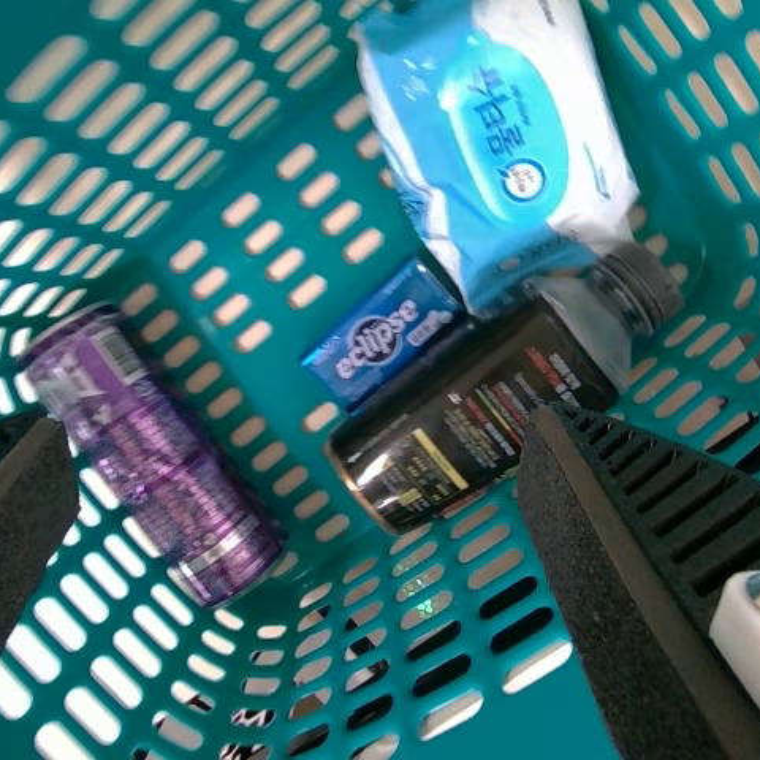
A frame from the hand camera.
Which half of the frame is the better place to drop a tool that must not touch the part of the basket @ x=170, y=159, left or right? right
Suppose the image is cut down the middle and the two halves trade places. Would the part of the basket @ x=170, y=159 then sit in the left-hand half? no
